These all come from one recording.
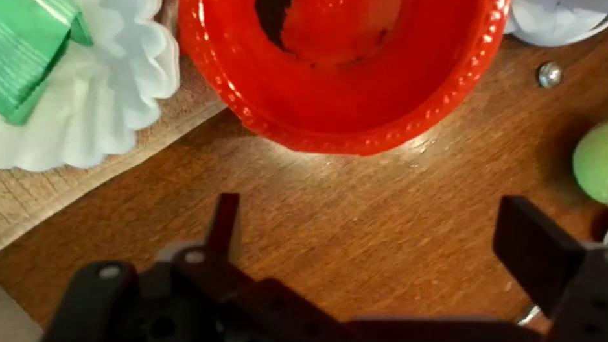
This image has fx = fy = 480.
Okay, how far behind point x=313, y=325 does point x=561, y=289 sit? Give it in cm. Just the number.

4.4

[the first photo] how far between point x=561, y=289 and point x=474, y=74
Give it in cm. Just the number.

12.5

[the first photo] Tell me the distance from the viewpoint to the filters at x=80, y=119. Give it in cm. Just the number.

24.1

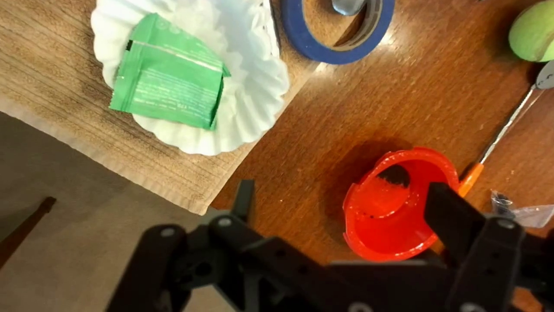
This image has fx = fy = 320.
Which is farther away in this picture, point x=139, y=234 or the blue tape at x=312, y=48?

point x=139, y=234

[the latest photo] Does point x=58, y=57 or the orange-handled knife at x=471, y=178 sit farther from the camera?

orange-handled knife at x=471, y=178

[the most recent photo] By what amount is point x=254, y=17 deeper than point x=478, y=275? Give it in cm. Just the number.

16.2

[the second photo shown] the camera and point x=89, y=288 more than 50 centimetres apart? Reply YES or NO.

YES

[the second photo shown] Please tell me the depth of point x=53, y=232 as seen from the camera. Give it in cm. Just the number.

108.8

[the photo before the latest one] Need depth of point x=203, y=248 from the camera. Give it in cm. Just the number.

11.9

